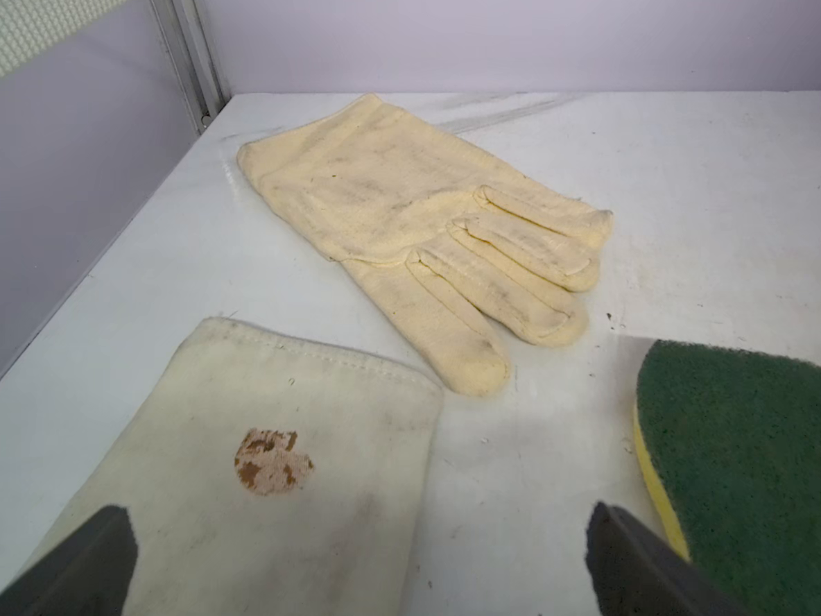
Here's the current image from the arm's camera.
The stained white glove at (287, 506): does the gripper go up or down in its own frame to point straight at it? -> down
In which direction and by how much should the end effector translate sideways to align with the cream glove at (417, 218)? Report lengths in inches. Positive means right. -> +1.2
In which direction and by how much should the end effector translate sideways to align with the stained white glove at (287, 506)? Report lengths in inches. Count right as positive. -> -1.1
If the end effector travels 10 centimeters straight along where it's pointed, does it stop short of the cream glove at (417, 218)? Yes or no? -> yes
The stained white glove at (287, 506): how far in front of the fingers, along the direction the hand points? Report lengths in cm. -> 5.6
